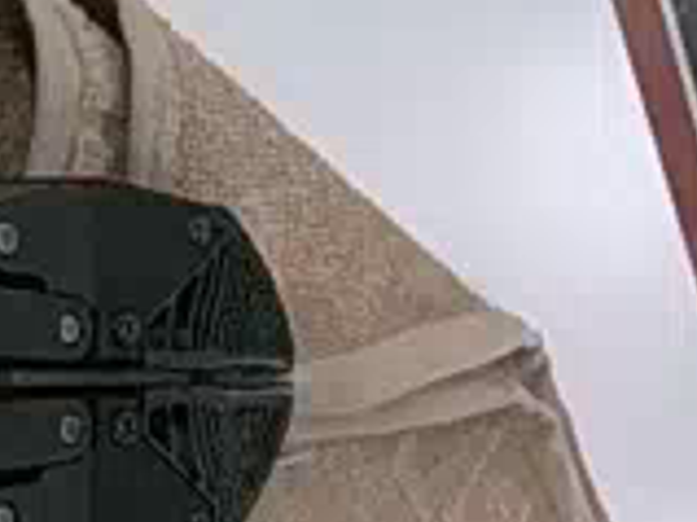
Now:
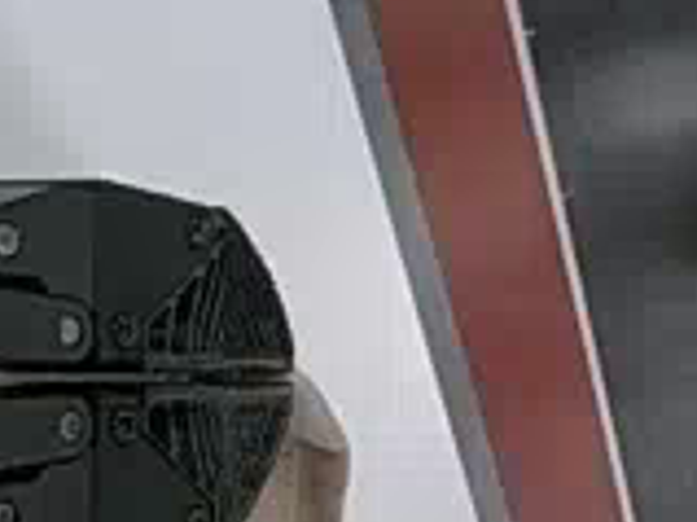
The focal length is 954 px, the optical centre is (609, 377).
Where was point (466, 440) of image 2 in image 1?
hidden
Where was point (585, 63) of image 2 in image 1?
out of view
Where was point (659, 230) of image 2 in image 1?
out of view
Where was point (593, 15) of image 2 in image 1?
out of view
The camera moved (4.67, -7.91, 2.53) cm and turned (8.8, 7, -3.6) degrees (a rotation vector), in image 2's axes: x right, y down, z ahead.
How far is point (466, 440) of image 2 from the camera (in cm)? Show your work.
Match in image 1: hidden, so can't triangulate
Depth by eye ≈ 234.8 cm
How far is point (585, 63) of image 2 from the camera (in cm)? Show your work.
Match in image 1: out of view, so can't triangulate
Depth by eye ≈ 356.1 cm
